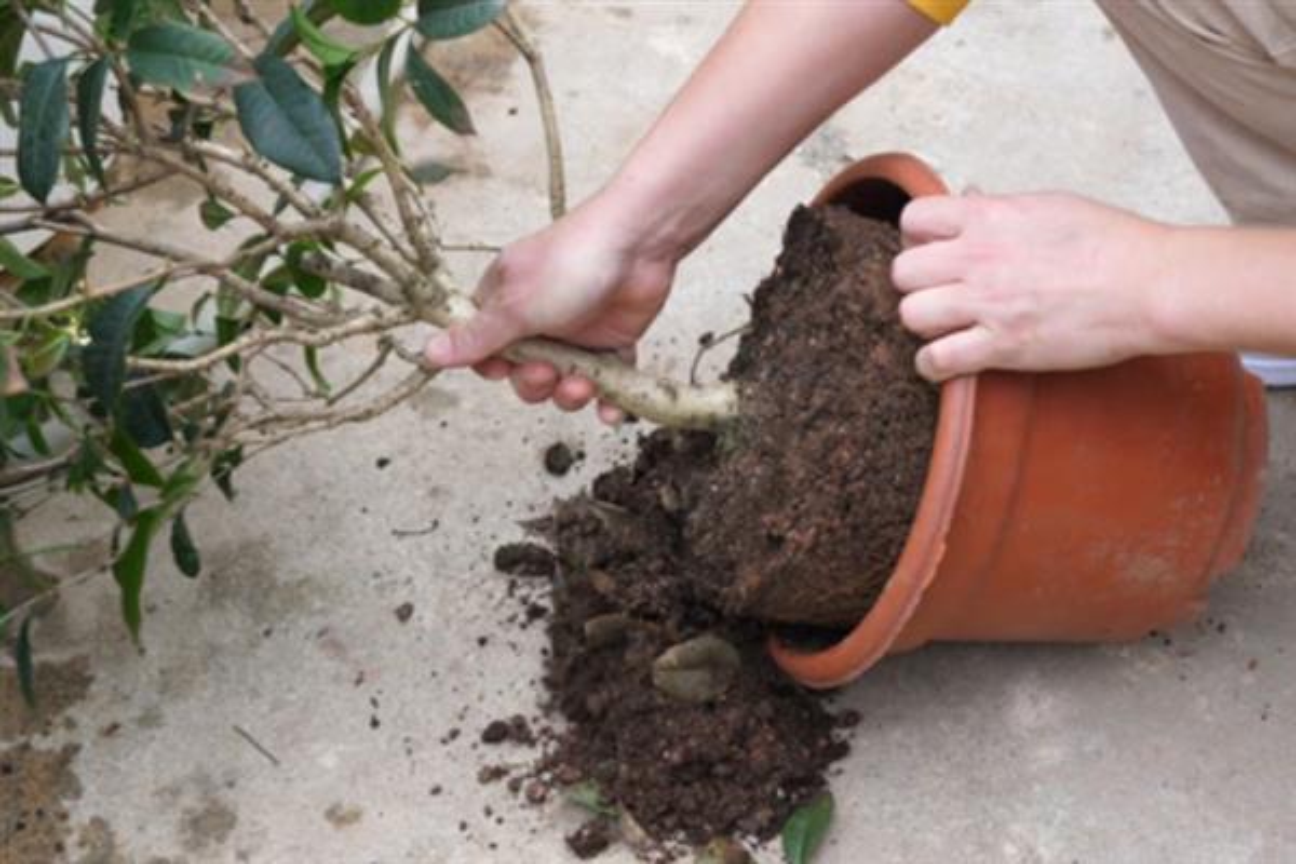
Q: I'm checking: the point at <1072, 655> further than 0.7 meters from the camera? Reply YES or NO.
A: YES.
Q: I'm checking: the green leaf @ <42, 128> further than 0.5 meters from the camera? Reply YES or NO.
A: YES.
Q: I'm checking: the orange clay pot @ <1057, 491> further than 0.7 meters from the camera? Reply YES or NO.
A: YES.
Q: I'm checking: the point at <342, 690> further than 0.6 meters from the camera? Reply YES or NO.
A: YES.
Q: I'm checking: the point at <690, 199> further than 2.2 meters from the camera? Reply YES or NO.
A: NO.
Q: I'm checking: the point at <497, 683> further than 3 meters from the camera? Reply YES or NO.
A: NO.
